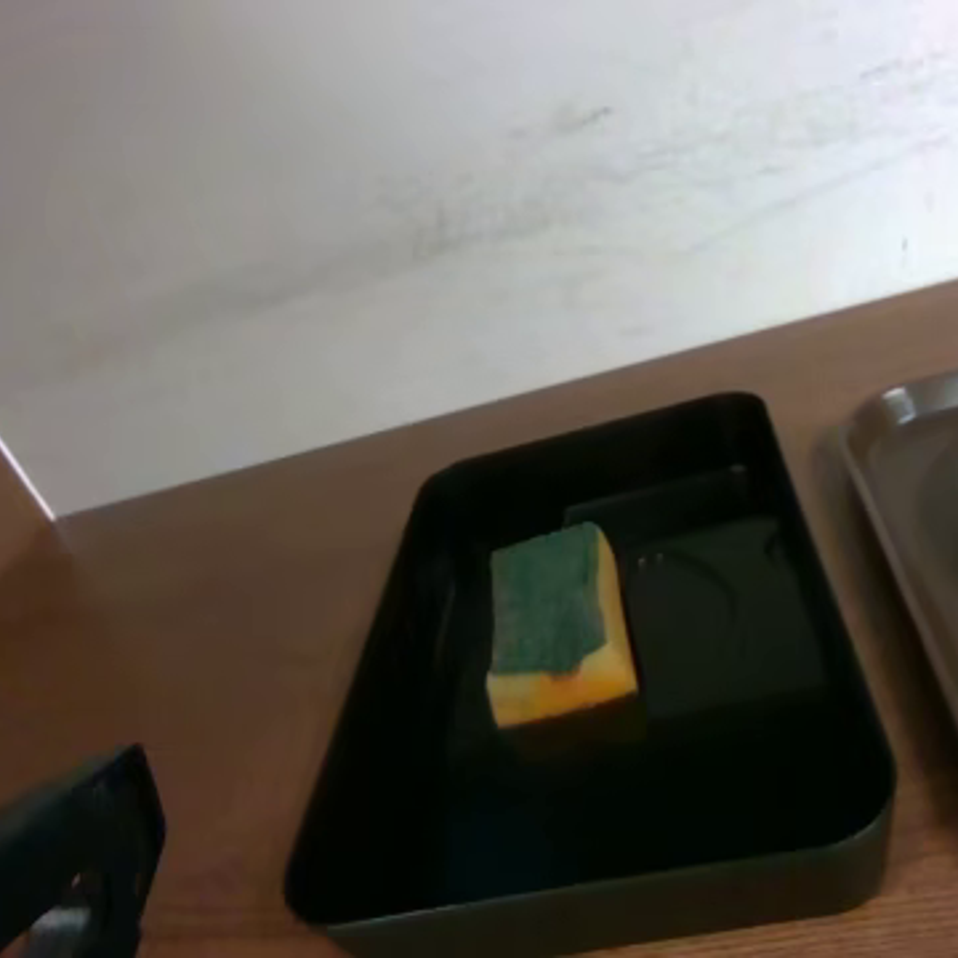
What's the actual width across the sponge?
[A] 54 millimetres
[B] 79 millimetres
-> [A]
From where this photo was taken, how far away is the sponge?
[A] 71 millimetres
[B] 333 millimetres
[C] 118 millimetres
[D] 198 millimetres
-> [B]
What's the camera's distance to the black tray at 480,850?
[A] 124 millimetres
[B] 478 millimetres
[C] 195 millimetres
[D] 305 millimetres
-> [D]
